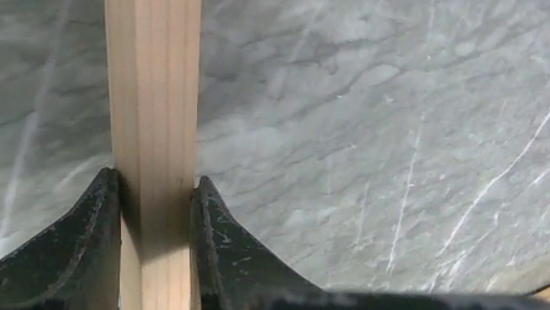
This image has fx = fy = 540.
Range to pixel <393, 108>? About 21.3 cm.
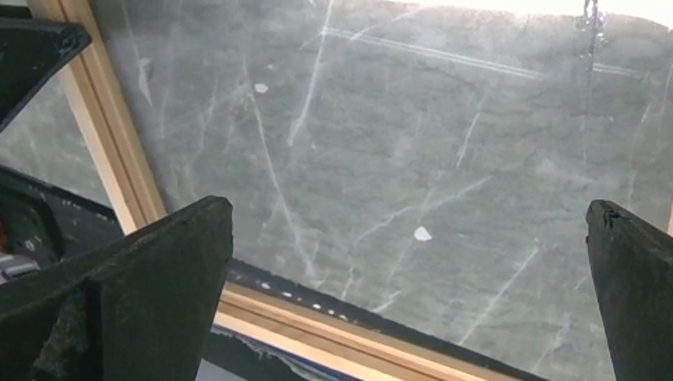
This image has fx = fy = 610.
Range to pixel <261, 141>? About 32.6 cm.
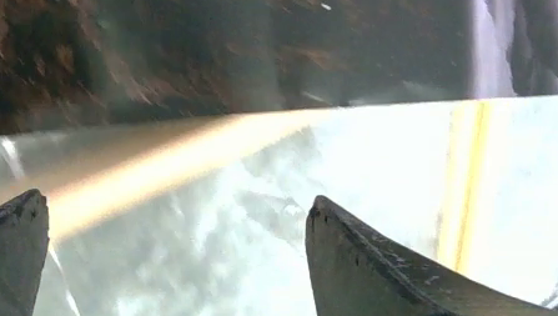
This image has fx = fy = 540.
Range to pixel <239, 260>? About 26.6 cm.
